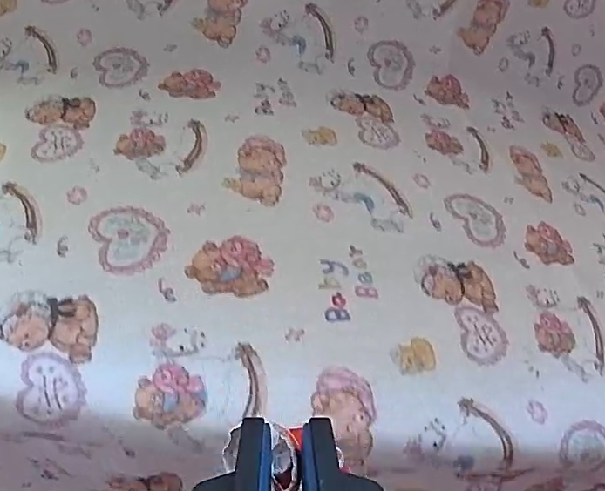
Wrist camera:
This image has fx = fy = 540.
Input: What distance is the teddy-bear print cloth @ (284,104) from the camera at (inches)? Round it.
Output: About 11 inches.
Input: For the log: distance between the spot at (238,144) and the spot at (253,72) (inches)? Round it.
Output: roughly 3 inches
Input: distance from the spot at (21,77) to the teddy-bear print cloth @ (284,104) (inches)? Round it.
Output: 6 inches
Input: The spot at (534,90) is less than 30 inches from camera, true? True or false?
Output: true
Input: depth from camera for the spot at (177,151)
Give it in inches. Round it.
Output: 10 inches from the camera.
